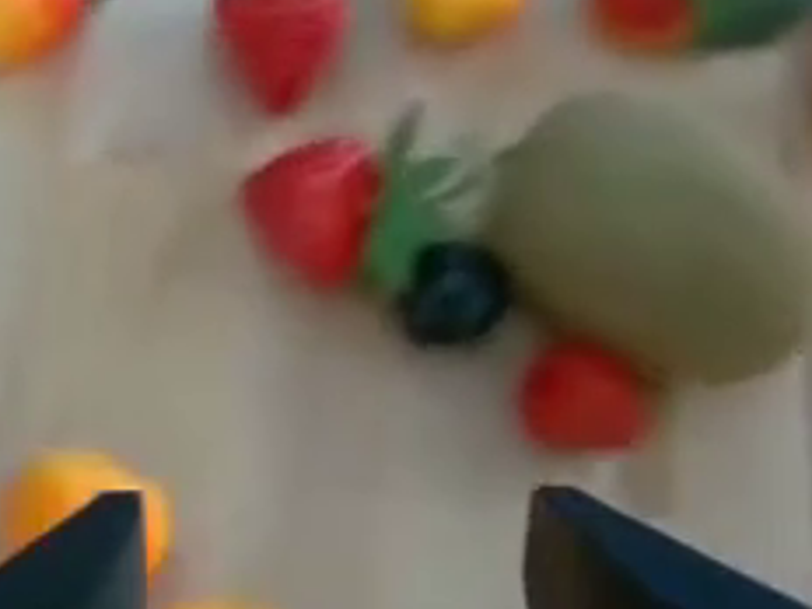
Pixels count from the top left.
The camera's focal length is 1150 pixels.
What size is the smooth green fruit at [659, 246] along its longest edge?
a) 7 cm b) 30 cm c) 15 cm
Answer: a)
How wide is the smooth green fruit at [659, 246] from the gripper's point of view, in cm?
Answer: 4 cm
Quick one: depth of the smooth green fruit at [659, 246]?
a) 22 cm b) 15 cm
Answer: a)
